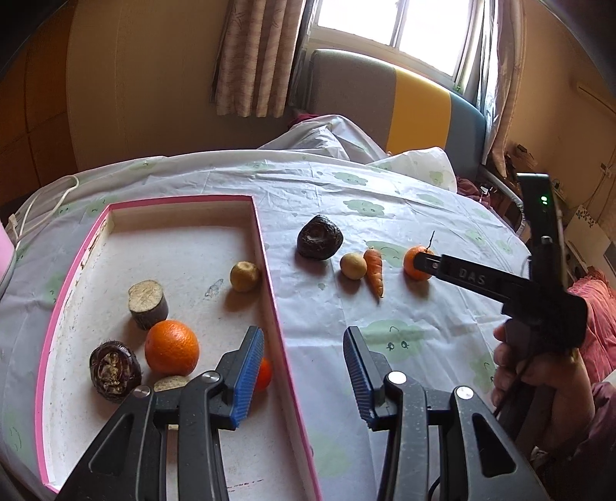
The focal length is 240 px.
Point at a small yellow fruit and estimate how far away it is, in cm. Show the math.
Location: (354, 266)
Edge pixels: (340, 266), (366, 266)
Size in pixels = 366 - 340 = 26 px
True size ~ 2.6 cm
Depth = focal length * true size / size in pixels = 240 * 2.6 / 26 = 24.0 cm
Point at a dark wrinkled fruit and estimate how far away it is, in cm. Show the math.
Location: (319, 239)
Edge pixels: (305, 257), (333, 222)
Size in pixels = sqrt((333 - 305)**2 + (257 - 222)**2) = 45 px
True size ~ 4.6 cm
Depth = focal length * true size / size in pixels = 240 * 4.6 / 45 = 24.5 cm
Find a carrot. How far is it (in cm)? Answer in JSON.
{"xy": [373, 258], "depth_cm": 24.1}
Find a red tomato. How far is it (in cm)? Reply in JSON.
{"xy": [264, 378], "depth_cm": 13.5}
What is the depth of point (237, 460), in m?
0.107
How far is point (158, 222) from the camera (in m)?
0.236
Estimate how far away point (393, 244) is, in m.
0.295
